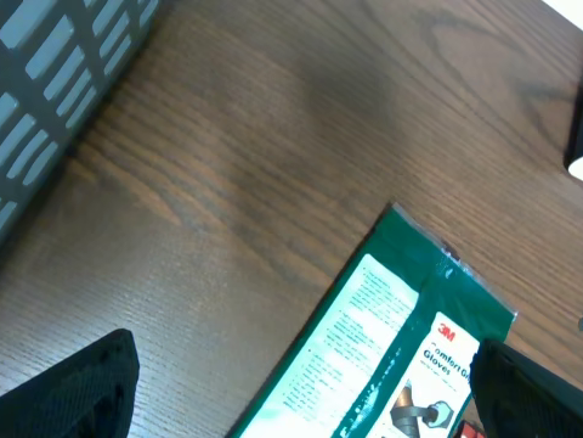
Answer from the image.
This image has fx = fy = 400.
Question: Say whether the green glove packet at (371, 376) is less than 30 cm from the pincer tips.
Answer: yes

